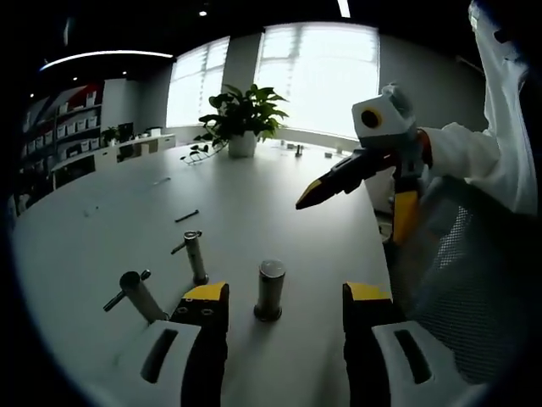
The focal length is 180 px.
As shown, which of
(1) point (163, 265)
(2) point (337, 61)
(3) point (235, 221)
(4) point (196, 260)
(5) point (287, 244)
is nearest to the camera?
(4) point (196, 260)

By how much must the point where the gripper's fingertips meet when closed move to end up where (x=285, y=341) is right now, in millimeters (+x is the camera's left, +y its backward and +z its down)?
(1, -10, 60)

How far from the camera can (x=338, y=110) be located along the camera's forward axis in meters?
2.019

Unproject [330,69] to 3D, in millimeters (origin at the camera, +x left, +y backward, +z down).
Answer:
(-639, -1806, -1834)

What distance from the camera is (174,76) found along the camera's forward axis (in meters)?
2.721

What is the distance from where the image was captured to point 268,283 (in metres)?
0.120

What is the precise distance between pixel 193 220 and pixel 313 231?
0.207 meters

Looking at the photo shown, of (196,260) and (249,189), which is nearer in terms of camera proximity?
(196,260)

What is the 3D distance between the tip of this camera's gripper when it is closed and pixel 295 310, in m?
0.063

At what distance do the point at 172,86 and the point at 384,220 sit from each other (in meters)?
4.900

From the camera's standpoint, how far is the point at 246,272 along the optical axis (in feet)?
0.648

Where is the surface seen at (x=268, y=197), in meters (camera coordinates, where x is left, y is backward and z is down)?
(0.031, -0.403, -0.020)

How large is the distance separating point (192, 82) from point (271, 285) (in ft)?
13.243

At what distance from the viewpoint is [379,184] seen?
7.011 ft

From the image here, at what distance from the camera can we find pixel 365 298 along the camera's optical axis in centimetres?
8.3

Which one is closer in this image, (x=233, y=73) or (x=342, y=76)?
(x=342, y=76)

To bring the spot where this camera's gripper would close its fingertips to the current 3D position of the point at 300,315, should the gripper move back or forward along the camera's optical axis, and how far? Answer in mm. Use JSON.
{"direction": "forward", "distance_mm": 37}

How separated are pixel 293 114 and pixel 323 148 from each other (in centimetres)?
98.3

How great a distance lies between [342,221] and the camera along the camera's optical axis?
339 mm

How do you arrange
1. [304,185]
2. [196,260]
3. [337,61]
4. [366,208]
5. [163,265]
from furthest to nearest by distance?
[337,61], [304,185], [366,208], [163,265], [196,260]

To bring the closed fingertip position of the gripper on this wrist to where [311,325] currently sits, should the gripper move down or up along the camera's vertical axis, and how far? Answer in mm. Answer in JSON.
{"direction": "down", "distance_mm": 55}

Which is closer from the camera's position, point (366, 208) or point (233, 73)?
point (366, 208)

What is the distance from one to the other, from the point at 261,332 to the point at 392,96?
28.3cm

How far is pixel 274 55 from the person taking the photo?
1954mm

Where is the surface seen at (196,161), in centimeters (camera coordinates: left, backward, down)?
(36.2, -67.5, -19.0)

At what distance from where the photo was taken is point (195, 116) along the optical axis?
2909 mm

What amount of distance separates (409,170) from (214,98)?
0.841 meters
